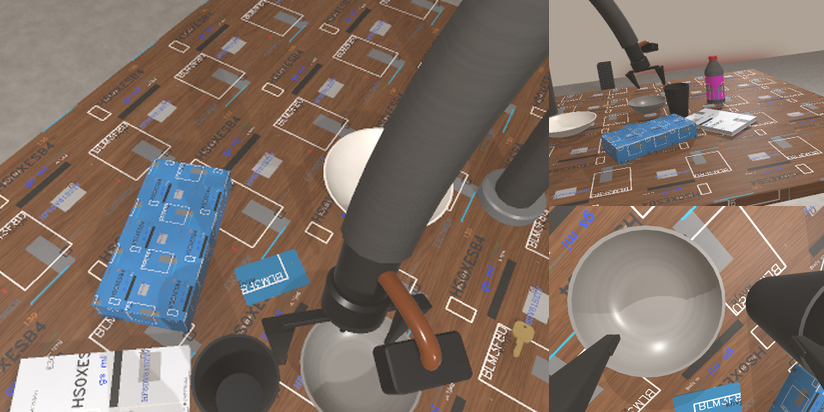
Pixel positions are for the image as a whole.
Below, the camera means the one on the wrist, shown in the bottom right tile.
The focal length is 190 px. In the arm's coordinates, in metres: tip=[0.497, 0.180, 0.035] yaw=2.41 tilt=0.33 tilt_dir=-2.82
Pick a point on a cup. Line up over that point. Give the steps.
Cup: pixel (789, 309)
Where the gripper would land: (684, 307)
Gap right in the image: about 0.062 m
Gap up in the image: about 0.014 m
Image right, in the arm's axes = (cos(yaw), sin(yaw)) = (cos(2.41), sin(2.41)) = (-0.744, 0.668)
Image up, in the arm's axes = (-sin(yaw), cos(yaw)) = (-0.668, -0.744)
Move = gap right * image right + gap up * image up = 0.062 * (-0.744, 0.668) + 0.014 * (-0.668, -0.744) = (-0.055, 0.031) m
Goal = tip + move = (0.497, 0.180) + (-0.055, 0.031) = (0.442, 0.211) m
Distance to move = sqrt((-0.055)^2 + 0.031^2) = 0.063 m
Lined up already (within 0.02 m)? 0.063 >= 0.02, so no
